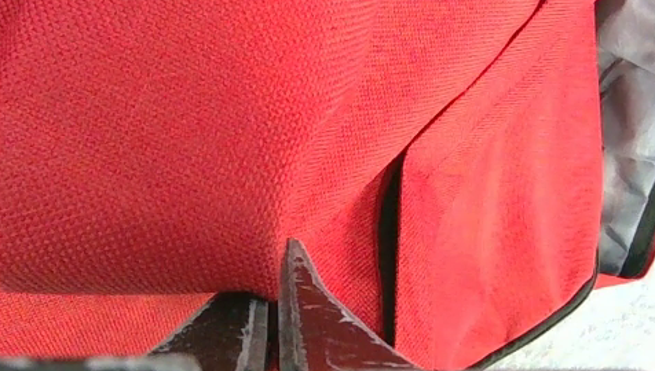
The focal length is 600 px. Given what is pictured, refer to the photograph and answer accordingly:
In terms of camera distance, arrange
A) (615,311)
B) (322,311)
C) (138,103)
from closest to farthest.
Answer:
(322,311), (138,103), (615,311)

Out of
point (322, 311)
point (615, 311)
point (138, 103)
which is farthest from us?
point (615, 311)

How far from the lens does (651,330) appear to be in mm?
715

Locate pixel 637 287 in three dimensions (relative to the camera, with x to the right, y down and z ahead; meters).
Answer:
(0.323, 0.107, 0.646)

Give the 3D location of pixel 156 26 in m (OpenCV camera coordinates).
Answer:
(-0.034, -0.032, 0.115)

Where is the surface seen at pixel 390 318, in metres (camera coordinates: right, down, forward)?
(0.021, 0.046, 0.211)

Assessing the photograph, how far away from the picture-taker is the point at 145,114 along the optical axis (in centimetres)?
11.5

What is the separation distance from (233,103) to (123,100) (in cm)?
2.2

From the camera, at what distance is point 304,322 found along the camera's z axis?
0.296ft

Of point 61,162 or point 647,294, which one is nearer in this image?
point 61,162

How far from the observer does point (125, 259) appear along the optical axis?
4.43 inches

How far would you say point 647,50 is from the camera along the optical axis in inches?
13.33

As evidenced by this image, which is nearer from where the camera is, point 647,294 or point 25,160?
point 25,160

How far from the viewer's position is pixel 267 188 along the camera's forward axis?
0.381 feet

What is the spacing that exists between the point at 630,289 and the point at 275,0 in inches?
24.57

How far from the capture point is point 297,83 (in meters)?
0.121

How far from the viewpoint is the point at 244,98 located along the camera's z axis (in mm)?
117

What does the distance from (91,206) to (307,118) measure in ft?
0.151

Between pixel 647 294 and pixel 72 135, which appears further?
pixel 647 294

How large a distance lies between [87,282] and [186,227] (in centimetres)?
2.2

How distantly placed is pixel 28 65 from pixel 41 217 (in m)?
0.031

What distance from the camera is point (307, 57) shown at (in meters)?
0.123

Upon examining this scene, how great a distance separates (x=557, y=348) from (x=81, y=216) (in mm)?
558
